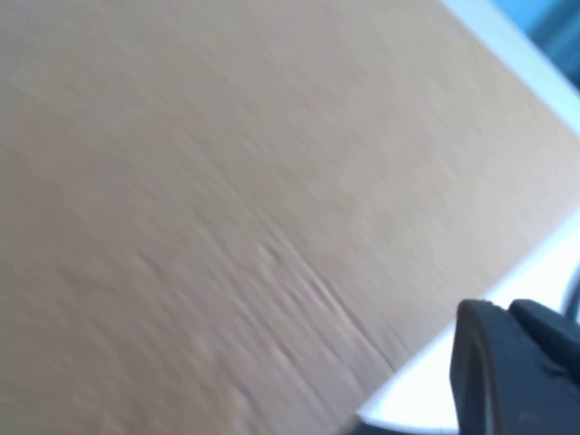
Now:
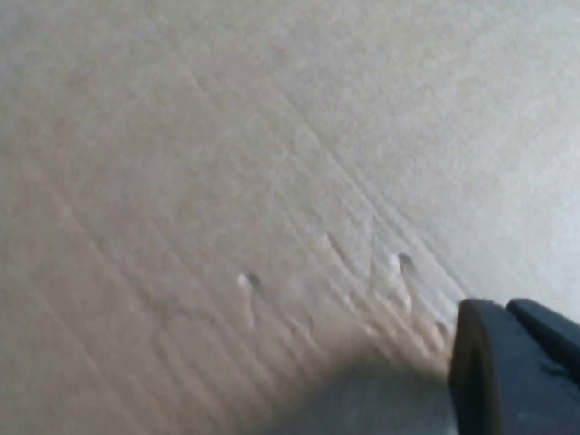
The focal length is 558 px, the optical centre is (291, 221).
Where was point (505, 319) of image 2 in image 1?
on the gripper
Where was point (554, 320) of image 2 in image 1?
on the gripper
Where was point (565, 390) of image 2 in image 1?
on the gripper
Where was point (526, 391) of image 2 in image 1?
on the gripper
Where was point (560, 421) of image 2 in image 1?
on the gripper
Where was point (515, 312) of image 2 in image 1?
on the gripper
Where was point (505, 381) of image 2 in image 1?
on the gripper
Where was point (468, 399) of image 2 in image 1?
on the gripper
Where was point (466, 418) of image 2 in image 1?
on the gripper
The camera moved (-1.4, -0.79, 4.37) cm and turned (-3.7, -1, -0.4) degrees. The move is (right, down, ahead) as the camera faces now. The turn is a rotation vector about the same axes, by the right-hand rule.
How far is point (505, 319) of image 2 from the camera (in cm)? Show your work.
In image 1: it moves with the camera, so can't triangulate
Depth by eye ≈ 10.6 cm
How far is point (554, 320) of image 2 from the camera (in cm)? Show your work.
In image 1: it moves with the camera, so can't triangulate
Depth by eye ≈ 10.3 cm
